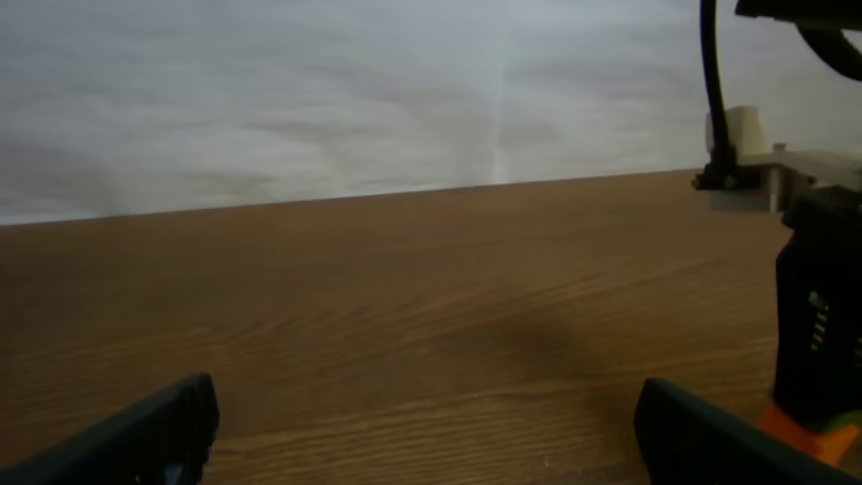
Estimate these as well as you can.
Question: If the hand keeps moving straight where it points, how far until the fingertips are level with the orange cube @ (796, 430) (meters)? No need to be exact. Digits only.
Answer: 0.10

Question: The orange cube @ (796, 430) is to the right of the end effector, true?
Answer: Yes.

